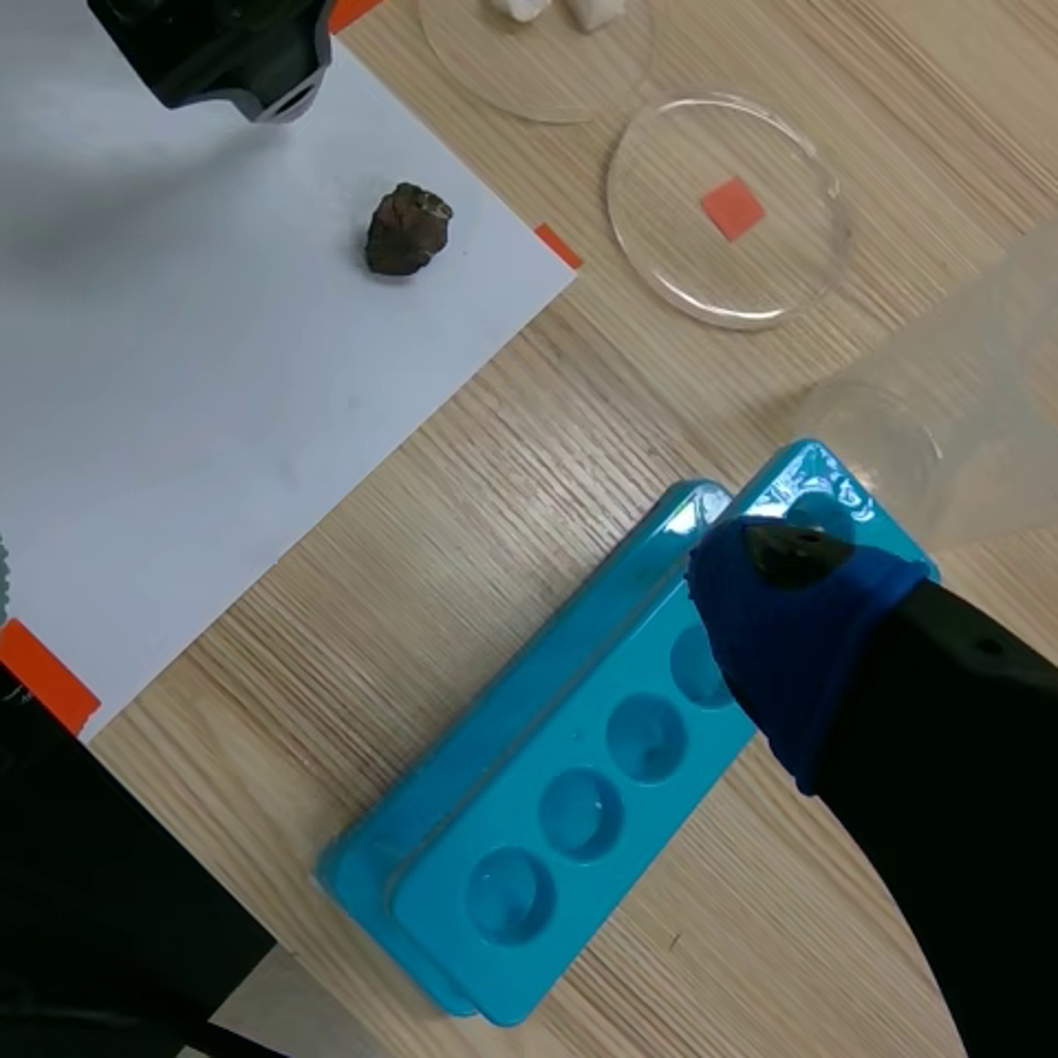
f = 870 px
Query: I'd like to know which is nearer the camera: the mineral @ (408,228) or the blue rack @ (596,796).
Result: The blue rack is closer to the camera.
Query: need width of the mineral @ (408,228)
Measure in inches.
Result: Looks like 1 inch.
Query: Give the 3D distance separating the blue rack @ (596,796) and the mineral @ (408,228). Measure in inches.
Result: Approximately 7 inches.
